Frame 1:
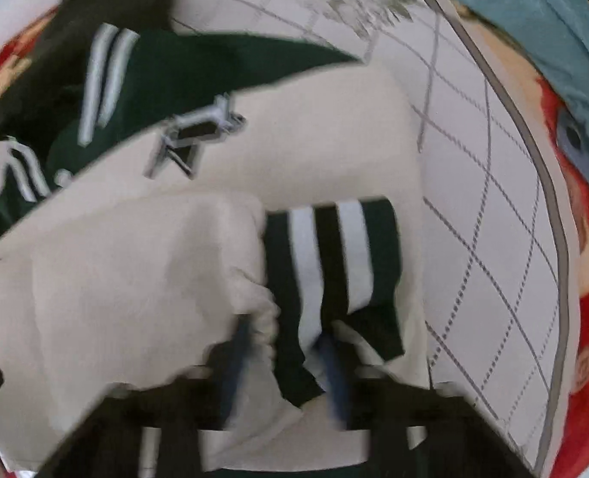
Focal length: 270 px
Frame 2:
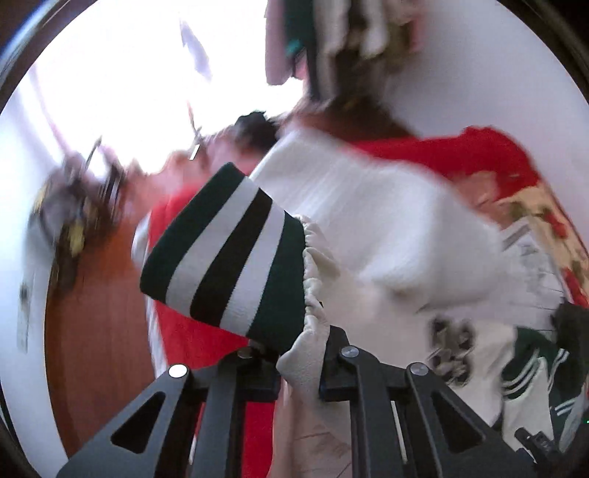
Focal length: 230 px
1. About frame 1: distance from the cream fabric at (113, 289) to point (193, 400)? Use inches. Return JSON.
{"result_in": 3.4}
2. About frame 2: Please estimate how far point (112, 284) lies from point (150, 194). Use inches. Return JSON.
{"result_in": 24.1}
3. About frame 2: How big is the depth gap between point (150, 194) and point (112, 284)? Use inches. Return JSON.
{"result_in": 12.8}
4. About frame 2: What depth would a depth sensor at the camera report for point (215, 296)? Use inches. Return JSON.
{"result_in": 2.9}
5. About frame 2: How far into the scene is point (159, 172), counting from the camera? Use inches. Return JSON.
{"result_in": 50.1}
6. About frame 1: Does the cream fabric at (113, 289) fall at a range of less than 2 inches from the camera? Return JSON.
{"result": false}
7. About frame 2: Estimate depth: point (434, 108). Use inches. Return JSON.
{"result_in": 37.0}
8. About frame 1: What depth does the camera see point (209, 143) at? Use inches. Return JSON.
{"result_in": 5.4}
